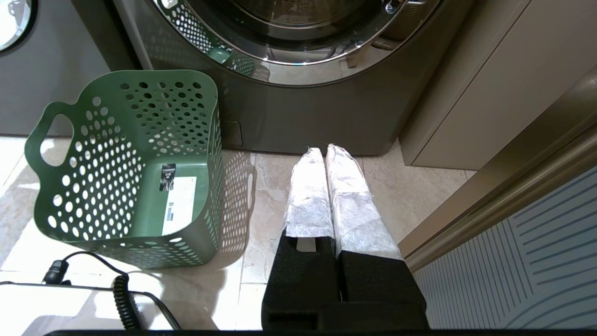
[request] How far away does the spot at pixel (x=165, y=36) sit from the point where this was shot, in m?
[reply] Around 0.594 metres.
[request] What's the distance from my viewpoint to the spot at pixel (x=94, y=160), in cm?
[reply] 62.5 centimetres from the camera.
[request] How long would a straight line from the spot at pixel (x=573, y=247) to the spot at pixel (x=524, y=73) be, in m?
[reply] About 0.499 metres, straight-line.
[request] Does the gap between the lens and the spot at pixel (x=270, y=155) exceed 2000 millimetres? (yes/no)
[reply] no
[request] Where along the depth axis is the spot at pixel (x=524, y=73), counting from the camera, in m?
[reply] 0.627 metres, roughly.
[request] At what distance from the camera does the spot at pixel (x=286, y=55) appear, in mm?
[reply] Roughly 611 millimetres from the viewpoint.
